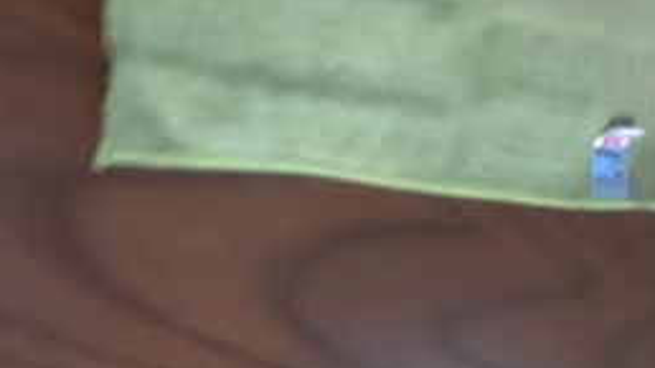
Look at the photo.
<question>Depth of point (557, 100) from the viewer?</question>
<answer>~36.1 centimetres</answer>
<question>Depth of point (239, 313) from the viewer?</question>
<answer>~30.2 centimetres</answer>
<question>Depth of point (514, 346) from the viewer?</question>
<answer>~40.6 centimetres</answer>
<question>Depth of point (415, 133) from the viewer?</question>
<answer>~32.0 centimetres</answer>
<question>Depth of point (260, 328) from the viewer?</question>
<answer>~31.0 centimetres</answer>
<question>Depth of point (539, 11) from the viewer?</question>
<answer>~33.4 centimetres</answer>
